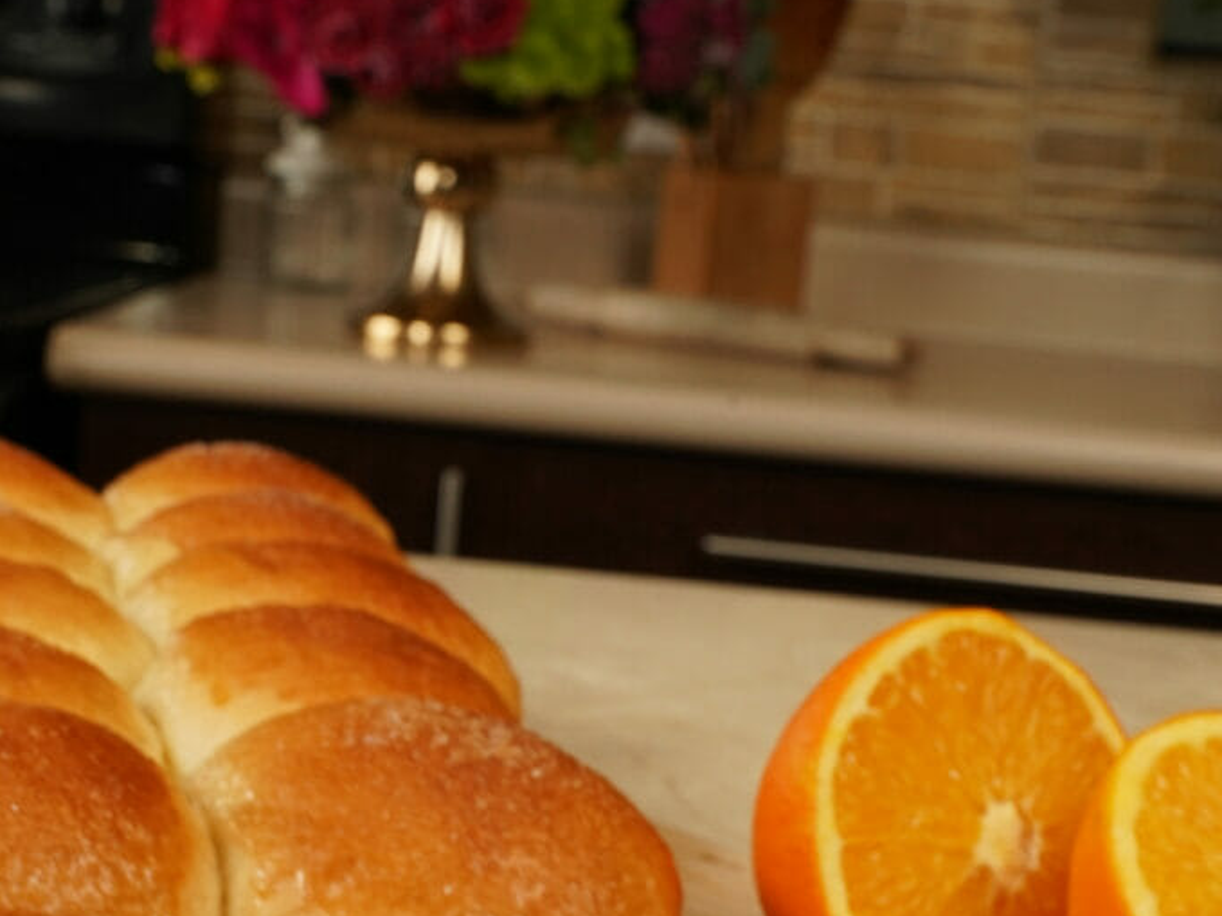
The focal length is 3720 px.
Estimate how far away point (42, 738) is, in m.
1.259
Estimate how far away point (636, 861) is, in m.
1.273
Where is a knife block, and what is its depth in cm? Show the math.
Pixel: (733, 236)
Edge pixels: (659, 224), (807, 249)
Size in pixels = √((807 - 659)² + (249 - 224)²) = 150 px
Real size ≈ 11.1 cm
Distance = focal length × real size / size in pixels = 3720 × 11.1 / 150 = 275.3 cm
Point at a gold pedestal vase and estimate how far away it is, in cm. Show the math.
Pixel: (445, 225)
Edge pixels: (432, 359), (456, 107)
Size in pixels = √((456 - 432)² + (359 - 107)²) = 253 px
Real size ≈ 17.7 cm
Distance = focal length × real size / size in pixels = 3720 × 17.7 / 253 = 260.3 cm
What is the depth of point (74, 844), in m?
1.237
